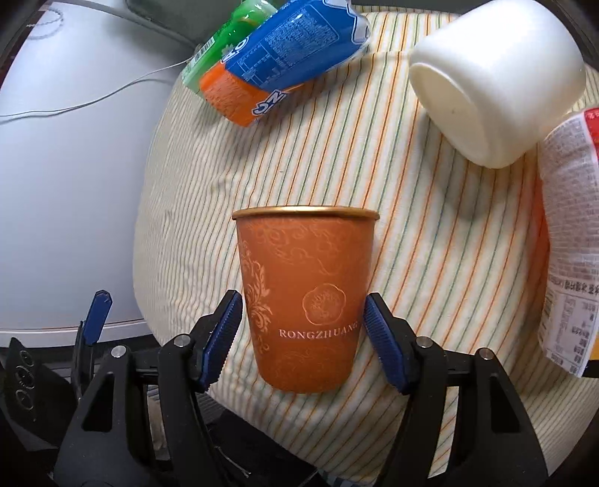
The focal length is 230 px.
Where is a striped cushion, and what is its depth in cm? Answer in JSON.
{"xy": [431, 232], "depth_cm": 10.7}
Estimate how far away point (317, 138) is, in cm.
14.6
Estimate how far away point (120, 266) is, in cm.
35.0
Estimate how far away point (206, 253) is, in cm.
19.8
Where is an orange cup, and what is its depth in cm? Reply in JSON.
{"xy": [305, 296], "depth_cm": 8.7}
